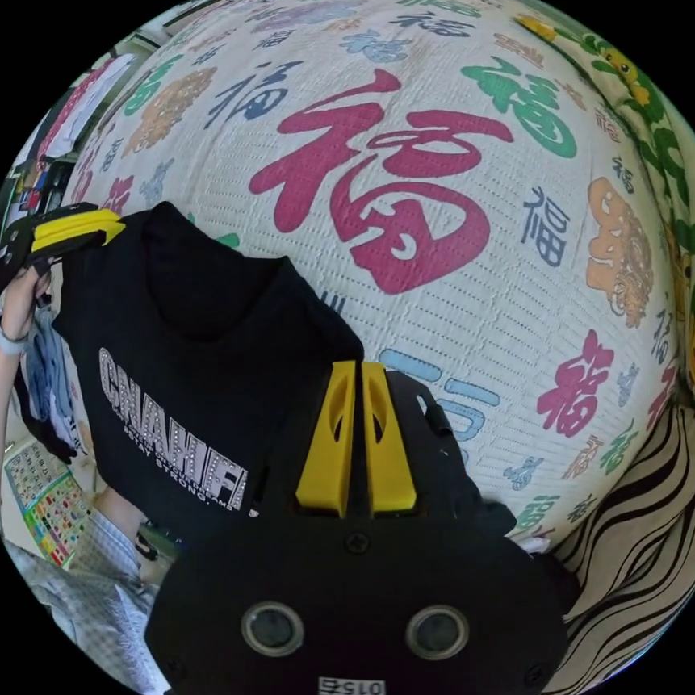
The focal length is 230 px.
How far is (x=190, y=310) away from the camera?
223 mm

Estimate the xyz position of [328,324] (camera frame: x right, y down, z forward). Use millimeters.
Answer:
(-18, -22, 209)

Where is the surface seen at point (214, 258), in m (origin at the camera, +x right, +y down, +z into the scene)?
(-0.141, -0.095, 0.209)

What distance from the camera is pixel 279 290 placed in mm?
208

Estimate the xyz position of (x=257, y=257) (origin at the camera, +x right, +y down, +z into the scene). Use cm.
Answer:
(-9.0, -9.1, 21.1)

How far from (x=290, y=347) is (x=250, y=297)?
6.5cm

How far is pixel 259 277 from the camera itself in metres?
0.210

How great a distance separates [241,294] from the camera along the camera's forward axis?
21.5cm

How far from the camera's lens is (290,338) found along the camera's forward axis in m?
0.220

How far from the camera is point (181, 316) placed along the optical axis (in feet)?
0.736

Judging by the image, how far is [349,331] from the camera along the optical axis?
20.6cm

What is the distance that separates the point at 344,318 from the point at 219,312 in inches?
5.33

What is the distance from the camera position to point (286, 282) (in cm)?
20.6

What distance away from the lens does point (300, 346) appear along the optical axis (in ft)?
0.721
